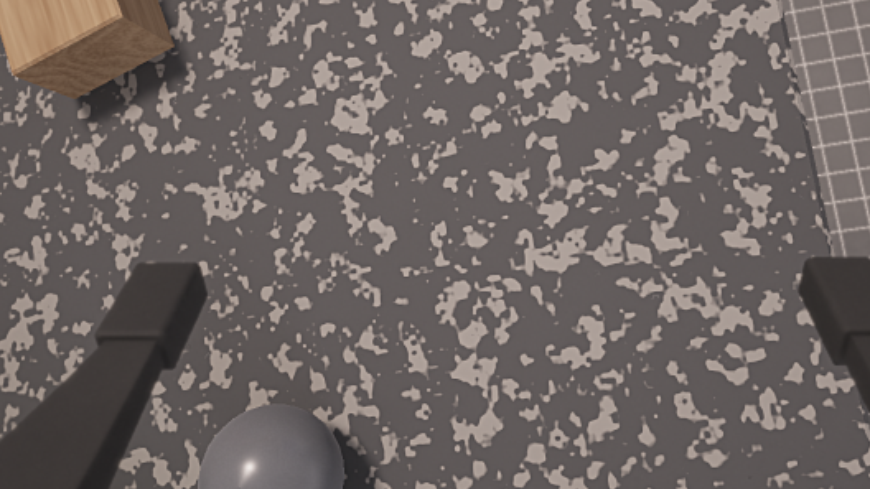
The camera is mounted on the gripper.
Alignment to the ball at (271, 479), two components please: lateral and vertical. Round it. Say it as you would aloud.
Seven centimetres to the left / thirteen centimetres down.

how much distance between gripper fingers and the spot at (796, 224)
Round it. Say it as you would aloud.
Eighteen centimetres.

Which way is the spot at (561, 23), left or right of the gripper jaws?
Right.

